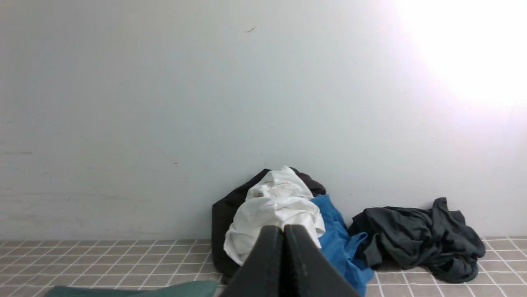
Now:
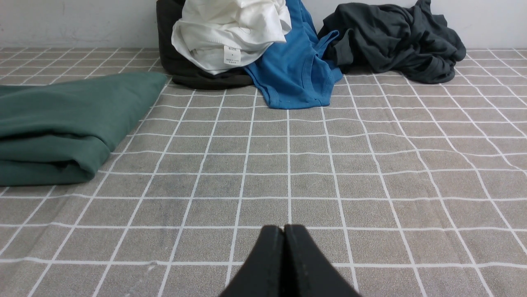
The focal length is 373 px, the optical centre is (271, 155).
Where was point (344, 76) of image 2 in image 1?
[375, 274]
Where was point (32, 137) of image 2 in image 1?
out of view
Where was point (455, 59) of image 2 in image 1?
[476, 256]
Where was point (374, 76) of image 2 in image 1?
[403, 274]
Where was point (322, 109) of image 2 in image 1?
out of view
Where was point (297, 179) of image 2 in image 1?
out of view
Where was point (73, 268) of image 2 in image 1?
out of view
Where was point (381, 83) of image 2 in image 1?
[409, 283]
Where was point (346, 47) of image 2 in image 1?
[374, 250]
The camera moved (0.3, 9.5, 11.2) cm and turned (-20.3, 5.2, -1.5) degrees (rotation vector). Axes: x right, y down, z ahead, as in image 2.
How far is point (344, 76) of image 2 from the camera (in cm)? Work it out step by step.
Same point in image 1: (375, 274)
Lens distortion: small
Corrected for the turn = (375, 274) rotated by (20.3, -5.2, 1.5) degrees = (334, 139)
Disparity in y = 139 − 76 = 63 px
Pixels from centre = 139 − 155 = -16 px
Depth = (focal length × move down − pixels from centre × move ahead) / disparity = (373 × 9.5 − (-16) × 11.2) / 63 = (3543.5 − (-179.2)) / 63 = 3722.7 / 63 = 59.1 cm
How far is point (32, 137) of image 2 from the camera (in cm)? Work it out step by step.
Same point in image 1: out of view, so can't triangulate
Depth by eye ≈ 37.5 cm
